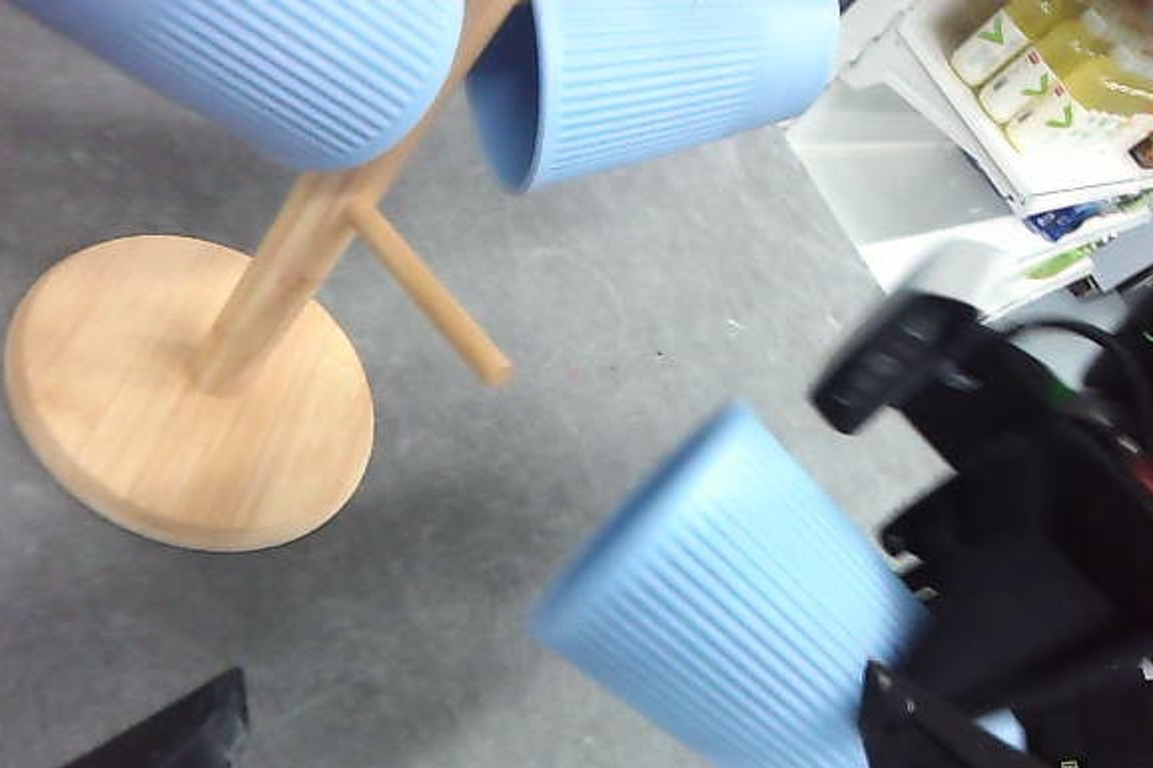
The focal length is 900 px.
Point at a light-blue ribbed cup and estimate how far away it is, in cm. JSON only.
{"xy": [733, 607], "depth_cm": 20.5}
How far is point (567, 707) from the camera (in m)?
0.44
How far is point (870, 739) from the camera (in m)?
0.12
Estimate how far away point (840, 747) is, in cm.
22.0
